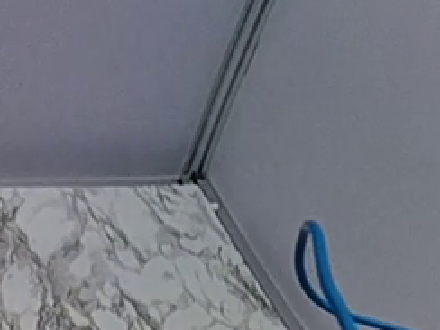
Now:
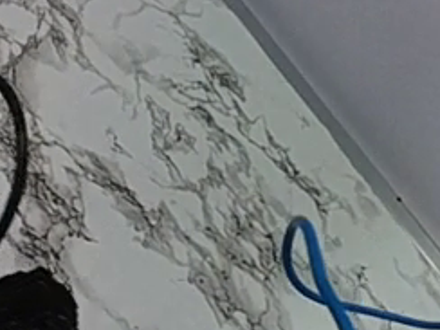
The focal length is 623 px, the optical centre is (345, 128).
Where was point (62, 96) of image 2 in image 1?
out of view
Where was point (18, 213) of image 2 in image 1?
out of view
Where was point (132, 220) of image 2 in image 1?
out of view
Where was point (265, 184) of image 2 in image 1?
out of view
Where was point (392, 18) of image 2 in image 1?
out of view
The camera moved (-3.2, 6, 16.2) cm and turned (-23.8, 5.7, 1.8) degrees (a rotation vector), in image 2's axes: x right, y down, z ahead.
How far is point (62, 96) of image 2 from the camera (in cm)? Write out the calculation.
In image 1: out of view, so can't triangulate
Depth by eye ~ 52.3 cm
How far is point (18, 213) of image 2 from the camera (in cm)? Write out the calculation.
In image 1: out of view, so can't triangulate
Depth by eye ~ 43.8 cm
